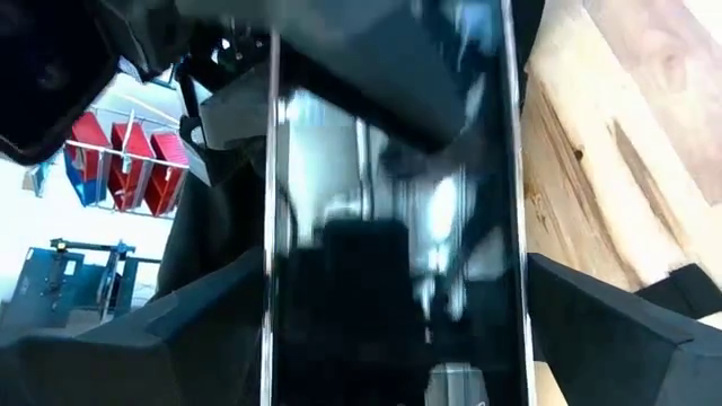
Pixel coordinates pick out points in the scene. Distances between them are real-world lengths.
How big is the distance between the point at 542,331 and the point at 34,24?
0.502 ft

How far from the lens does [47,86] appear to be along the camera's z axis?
0.342ft

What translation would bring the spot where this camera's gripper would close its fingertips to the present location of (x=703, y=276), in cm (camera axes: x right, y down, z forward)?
(17.9, 2.0, 9.2)

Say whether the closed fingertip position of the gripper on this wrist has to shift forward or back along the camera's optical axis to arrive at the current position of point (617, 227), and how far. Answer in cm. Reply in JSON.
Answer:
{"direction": "forward", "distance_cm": 13.2}

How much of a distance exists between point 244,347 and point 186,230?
0.183 metres

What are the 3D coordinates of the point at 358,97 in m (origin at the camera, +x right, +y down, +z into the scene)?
(-0.002, -0.029, 0.099)

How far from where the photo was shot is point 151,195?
3623 mm

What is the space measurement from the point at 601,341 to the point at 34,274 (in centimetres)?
345.4

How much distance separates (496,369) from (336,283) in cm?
4.6

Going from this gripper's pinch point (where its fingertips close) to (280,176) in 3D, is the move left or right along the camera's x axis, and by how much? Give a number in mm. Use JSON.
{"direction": "left", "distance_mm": 32}

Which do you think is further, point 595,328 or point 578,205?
point 578,205

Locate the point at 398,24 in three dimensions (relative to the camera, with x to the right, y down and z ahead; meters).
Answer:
(0.008, -0.041, 0.082)

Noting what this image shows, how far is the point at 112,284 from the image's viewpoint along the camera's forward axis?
9.237ft

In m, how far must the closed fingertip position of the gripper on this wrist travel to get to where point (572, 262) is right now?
0.208

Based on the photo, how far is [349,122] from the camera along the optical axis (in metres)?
0.099

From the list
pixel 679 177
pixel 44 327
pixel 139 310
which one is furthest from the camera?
pixel 44 327

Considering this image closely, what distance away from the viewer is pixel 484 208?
0.098m

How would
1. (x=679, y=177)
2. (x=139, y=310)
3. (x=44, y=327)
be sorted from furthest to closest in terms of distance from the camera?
1. (x=44, y=327)
2. (x=679, y=177)
3. (x=139, y=310)

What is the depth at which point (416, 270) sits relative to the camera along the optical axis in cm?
9.6

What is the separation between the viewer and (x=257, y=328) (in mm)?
92

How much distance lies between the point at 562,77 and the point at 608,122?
6.1cm

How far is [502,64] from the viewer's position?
0.100 metres

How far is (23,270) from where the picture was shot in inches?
98.65

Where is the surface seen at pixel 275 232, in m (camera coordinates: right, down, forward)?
(-0.023, 0.007, 0.095)

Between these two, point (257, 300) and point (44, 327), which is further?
point (44, 327)

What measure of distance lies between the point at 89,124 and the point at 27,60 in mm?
3820

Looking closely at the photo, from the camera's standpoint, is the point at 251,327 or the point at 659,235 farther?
the point at 659,235
